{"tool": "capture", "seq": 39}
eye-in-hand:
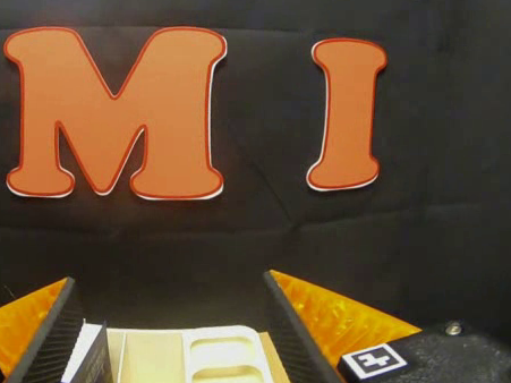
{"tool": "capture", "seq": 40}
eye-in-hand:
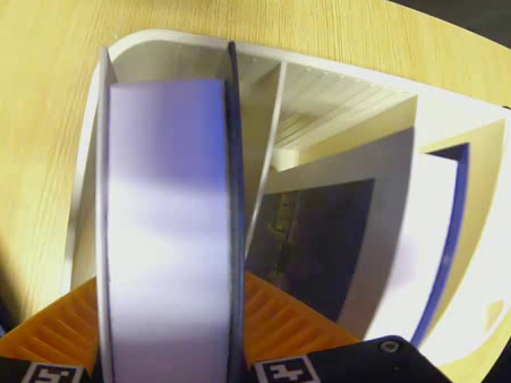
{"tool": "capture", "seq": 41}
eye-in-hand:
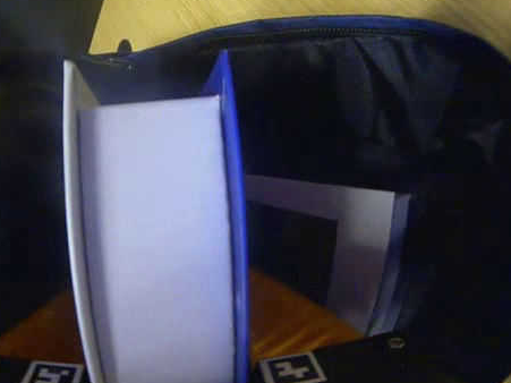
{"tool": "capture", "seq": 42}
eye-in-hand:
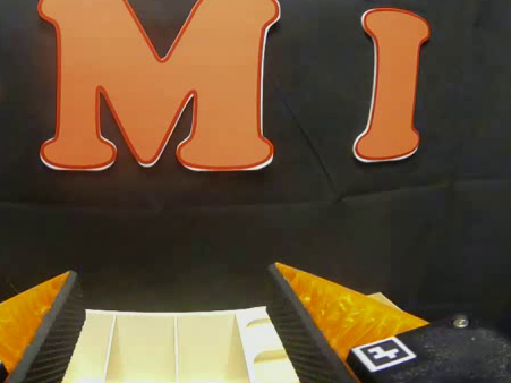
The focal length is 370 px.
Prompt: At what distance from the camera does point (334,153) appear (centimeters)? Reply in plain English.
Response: Roughly 58 cm from the viewpoint.

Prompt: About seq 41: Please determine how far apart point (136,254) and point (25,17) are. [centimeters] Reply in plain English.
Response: 49 cm or so.

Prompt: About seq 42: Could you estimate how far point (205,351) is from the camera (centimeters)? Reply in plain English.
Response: The depth is 49 cm.

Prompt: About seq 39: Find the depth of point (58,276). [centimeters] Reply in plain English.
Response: Close to 59 cm.

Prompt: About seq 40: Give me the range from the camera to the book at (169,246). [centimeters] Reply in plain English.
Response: That's 11 cm.

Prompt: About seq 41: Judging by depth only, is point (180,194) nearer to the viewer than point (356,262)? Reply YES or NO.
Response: YES

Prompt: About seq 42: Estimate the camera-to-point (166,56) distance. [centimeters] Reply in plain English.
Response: 45 cm.

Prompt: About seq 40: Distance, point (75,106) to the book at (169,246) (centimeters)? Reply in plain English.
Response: Approximately 27 cm.

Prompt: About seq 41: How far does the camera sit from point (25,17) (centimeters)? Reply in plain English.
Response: I'd estimate 37 cm.

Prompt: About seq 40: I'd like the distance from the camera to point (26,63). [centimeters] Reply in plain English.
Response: Point (26,63) sits about 29 cm away.

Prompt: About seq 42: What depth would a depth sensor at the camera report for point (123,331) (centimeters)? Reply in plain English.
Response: Roughly 45 cm.

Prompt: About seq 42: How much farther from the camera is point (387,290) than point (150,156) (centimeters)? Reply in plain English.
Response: Looks like 24 cm.

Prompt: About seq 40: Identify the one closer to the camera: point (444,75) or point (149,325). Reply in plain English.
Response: It's point (149,325).

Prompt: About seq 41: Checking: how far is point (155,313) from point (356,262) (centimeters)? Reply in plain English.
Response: It's about 11 cm.

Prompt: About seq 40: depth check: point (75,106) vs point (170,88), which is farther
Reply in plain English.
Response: Point (75,106) is further.

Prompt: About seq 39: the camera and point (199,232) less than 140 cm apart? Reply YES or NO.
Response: YES

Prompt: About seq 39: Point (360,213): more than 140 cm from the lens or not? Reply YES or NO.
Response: NO

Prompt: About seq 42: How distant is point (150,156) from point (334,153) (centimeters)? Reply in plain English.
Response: Around 29 cm.

